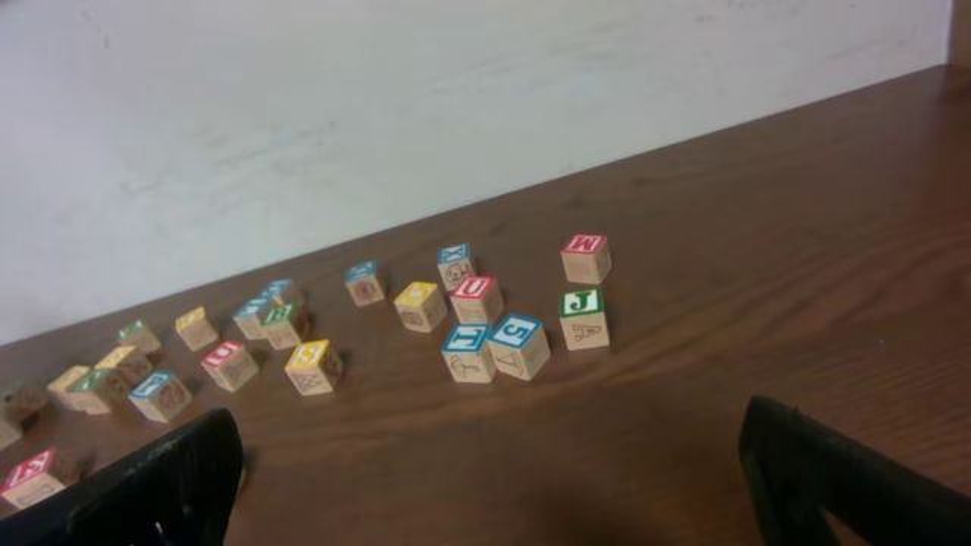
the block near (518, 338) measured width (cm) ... 3.8
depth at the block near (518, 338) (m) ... 0.333
